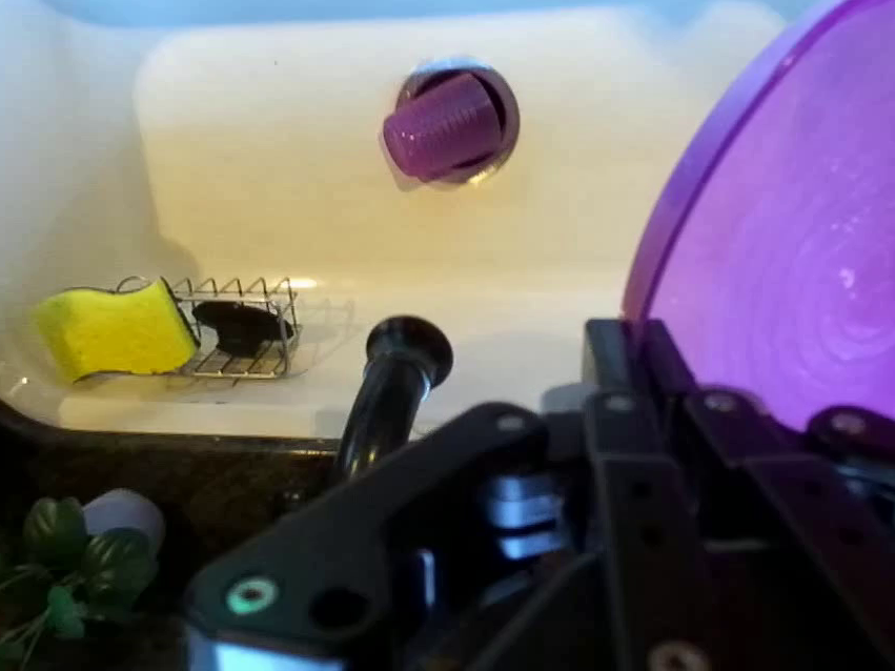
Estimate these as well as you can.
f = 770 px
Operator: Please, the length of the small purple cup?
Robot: About 10.2cm.
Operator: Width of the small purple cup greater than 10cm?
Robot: No.
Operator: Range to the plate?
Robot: About 19.7cm.
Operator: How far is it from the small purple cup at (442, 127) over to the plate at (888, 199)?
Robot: About 50.7cm.
